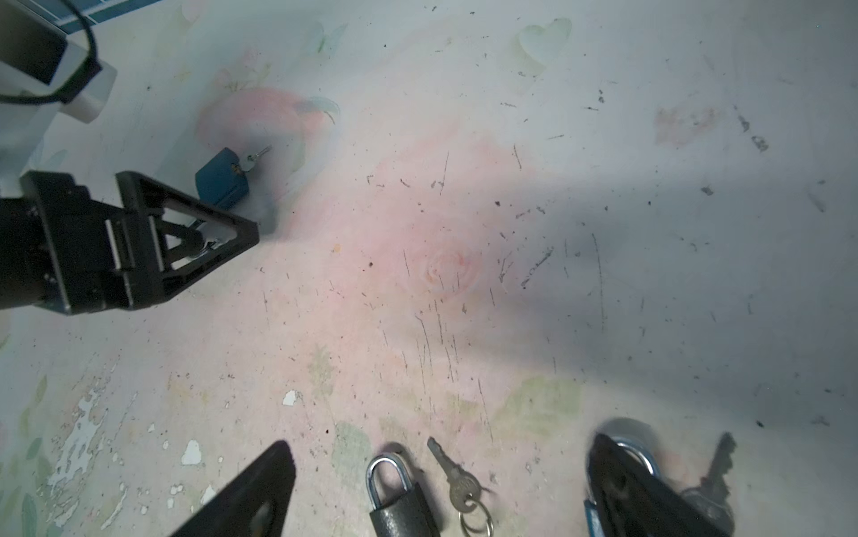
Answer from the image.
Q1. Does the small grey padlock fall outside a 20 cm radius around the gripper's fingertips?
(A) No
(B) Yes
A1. (A)

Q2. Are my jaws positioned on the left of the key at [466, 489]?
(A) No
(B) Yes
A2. (B)

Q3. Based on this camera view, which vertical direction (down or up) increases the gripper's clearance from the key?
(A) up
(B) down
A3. (A)

